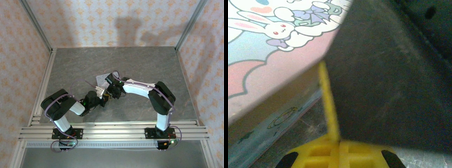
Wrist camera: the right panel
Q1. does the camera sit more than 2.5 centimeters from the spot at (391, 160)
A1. yep

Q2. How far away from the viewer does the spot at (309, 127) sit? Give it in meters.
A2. 0.117

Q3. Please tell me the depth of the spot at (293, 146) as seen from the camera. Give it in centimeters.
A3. 10.5

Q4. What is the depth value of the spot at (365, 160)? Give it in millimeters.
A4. 55

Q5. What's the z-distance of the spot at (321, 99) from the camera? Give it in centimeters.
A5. 13.6

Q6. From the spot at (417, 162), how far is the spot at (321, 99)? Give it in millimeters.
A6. 107

